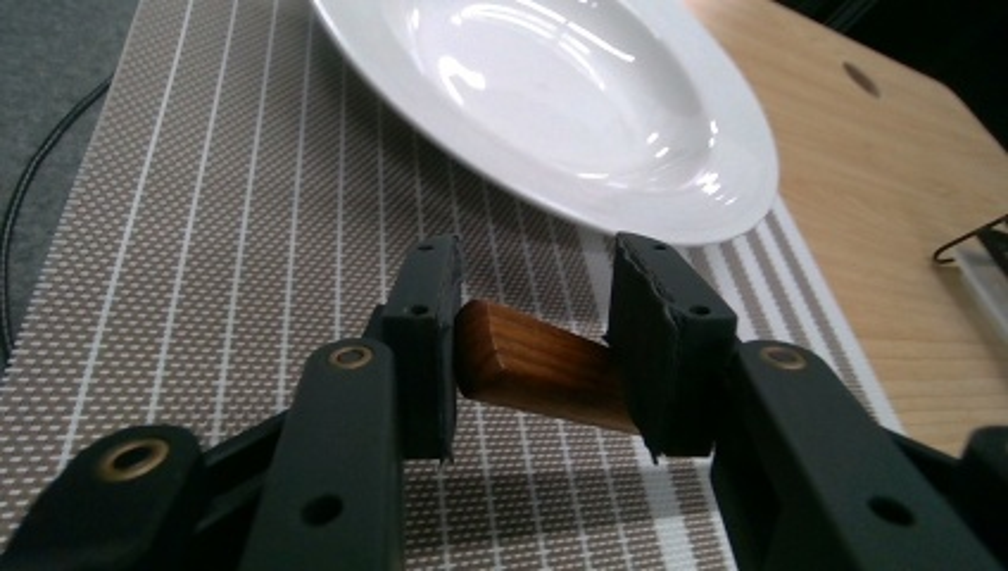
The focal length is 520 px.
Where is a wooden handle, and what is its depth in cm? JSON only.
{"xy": [550, 384], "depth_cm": 9.4}
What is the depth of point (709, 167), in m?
0.211
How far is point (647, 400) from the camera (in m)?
0.089
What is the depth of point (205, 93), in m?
0.157
